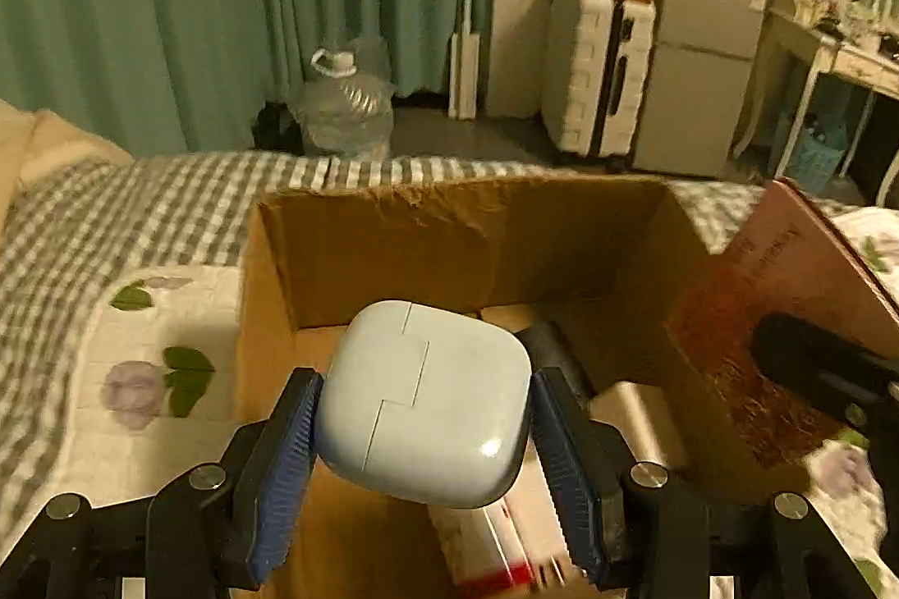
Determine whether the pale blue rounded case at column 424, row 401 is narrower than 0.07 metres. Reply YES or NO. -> YES
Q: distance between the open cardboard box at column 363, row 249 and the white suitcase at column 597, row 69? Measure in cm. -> ~147.4 centimetres
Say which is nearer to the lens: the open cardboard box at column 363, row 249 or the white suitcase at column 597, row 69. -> the open cardboard box
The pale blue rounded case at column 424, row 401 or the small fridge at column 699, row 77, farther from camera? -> the small fridge
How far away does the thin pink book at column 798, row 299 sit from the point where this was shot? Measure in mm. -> ~107 millimetres
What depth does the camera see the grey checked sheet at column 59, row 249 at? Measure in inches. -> ~13.6 inches
